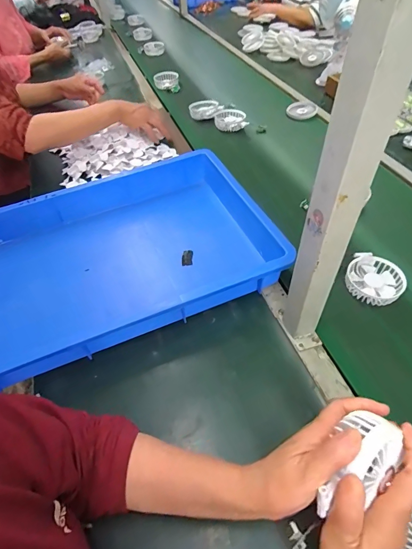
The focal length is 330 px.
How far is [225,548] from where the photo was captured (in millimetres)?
411

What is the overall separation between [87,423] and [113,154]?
661 millimetres

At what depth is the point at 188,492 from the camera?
0.34m

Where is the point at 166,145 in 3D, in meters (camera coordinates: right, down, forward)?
(-0.106, -0.348, 0.877)

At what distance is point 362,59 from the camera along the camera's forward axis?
250mm

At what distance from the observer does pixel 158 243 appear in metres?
0.71

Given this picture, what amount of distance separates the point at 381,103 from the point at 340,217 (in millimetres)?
117

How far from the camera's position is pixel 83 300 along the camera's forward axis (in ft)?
2.20

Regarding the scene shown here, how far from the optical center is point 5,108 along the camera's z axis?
0.72m

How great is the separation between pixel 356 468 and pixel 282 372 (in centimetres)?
22.3

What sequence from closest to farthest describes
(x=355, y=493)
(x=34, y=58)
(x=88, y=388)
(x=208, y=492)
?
1. (x=355, y=493)
2. (x=208, y=492)
3. (x=88, y=388)
4. (x=34, y=58)

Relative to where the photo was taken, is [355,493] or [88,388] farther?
[88,388]

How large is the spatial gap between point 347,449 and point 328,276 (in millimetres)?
203

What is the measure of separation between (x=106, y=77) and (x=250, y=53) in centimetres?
58.9

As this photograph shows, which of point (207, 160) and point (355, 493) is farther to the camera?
point (207, 160)

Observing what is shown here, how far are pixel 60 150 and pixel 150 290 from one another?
0.51m

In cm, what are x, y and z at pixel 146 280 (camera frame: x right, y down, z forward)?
(-12.8, 1.1, 70.2)

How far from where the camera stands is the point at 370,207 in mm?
762

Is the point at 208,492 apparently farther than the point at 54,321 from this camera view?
No

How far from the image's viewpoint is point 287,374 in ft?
1.68

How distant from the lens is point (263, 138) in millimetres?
929

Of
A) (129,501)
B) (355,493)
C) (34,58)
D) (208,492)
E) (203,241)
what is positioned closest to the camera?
(355,493)

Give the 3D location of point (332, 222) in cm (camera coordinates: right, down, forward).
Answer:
(13.2, -5.6, 35.8)
